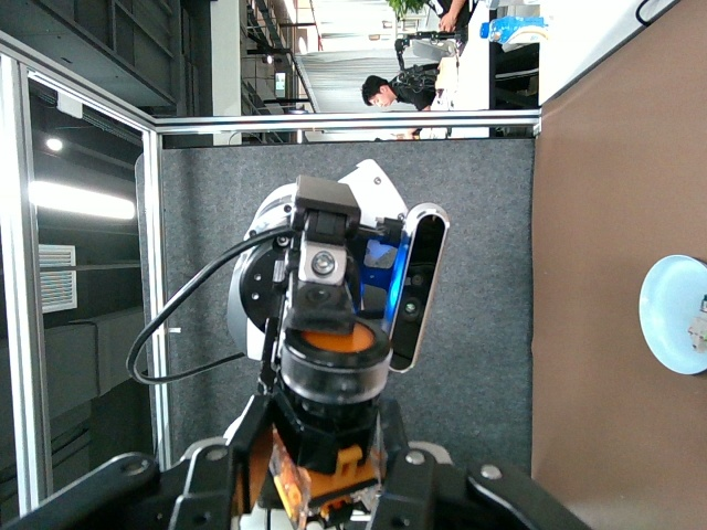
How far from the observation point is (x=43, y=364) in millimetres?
815

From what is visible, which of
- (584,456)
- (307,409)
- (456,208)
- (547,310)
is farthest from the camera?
(456,208)

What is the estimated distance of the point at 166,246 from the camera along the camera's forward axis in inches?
55.70

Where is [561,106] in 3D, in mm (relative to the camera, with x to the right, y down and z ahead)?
(533, -417, 1100)

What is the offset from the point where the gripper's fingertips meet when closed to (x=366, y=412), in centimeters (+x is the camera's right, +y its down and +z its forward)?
(1.4, -1.0, -1.7)

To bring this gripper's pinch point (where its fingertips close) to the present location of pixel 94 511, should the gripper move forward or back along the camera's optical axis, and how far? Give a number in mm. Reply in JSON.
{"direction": "back", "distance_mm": 70}

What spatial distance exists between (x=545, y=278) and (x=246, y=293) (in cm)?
109.7

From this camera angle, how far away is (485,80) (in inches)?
76.23

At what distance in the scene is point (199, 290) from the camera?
1.419 metres

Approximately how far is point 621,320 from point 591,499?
0.441 m

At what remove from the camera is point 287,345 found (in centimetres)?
14.6

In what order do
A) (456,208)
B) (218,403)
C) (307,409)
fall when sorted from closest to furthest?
(307,409) < (456,208) < (218,403)

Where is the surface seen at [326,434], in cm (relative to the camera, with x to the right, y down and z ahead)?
(-1.0, 5.6, 14.2)

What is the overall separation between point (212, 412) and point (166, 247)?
57.1 centimetres

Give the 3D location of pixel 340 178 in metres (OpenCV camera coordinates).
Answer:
(-0.049, -0.282, 1.358)

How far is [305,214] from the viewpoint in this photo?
18.8 cm

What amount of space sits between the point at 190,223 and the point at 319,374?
1.388m

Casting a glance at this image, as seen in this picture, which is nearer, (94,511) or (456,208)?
(94,511)

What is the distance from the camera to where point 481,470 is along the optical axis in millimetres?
109

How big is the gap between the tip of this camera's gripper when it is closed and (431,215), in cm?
14.0

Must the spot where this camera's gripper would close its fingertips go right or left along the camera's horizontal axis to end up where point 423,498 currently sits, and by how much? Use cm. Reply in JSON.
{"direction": "right", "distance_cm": 2.6}

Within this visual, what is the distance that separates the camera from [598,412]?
936 mm

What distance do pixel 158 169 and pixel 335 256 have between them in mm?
1323

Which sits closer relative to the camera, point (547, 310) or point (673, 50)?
point (673, 50)

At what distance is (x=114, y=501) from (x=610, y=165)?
39.86 inches

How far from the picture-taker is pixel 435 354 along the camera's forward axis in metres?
1.363

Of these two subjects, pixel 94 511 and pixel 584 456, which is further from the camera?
pixel 584 456
